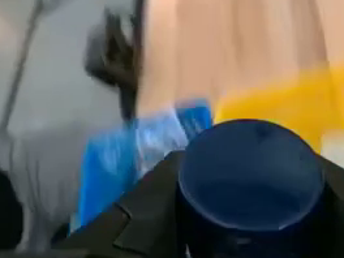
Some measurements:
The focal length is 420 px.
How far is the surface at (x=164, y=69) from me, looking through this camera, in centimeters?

40.6

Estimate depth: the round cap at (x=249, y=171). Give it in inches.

3.3

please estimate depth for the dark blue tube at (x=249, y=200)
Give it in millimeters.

78

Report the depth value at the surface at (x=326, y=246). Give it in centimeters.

8.2

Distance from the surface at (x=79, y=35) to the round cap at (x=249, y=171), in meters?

2.143

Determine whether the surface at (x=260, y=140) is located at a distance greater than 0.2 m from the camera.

no

